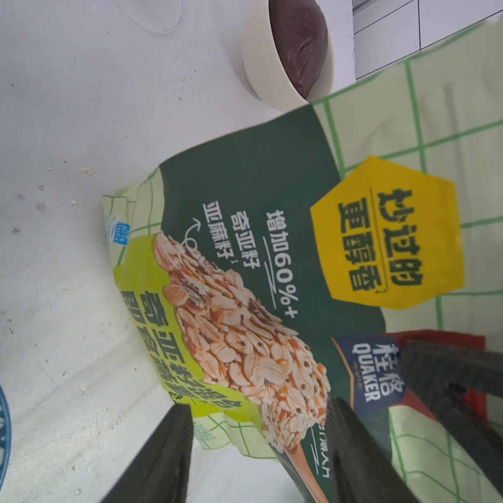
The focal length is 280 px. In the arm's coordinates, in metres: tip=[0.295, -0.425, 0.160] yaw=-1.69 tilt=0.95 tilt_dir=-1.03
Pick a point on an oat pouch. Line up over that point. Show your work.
Oat pouch: pixel (364, 221)
Going straight down, the gripper lands at: (92, 341)
Error right in the image ≈ 0.015 m
Error up in the image ≈ 0.058 m
Image right, in the arm's axes = (cos(yaw), sin(yaw)) = (cos(-1.69), sin(-1.69)) = (-0.119, -0.993)
Image up, in the arm's axes = (-sin(yaw), cos(yaw)) = (0.993, -0.119)
Move = error right × image right + error up × image up = 0.015 × (-0.119, -0.993) + 0.058 × (0.993, -0.119) = (0.056, -0.022) m
Target = tip + move = (0.295, -0.425) + (0.056, -0.022) = (0.351, -0.447) m
Distance to move = √(0.056² + (-0.022)²) = 0.060 m
Lined up before moving (within 0.02 m)? 0.060 ≥ 0.02, so no
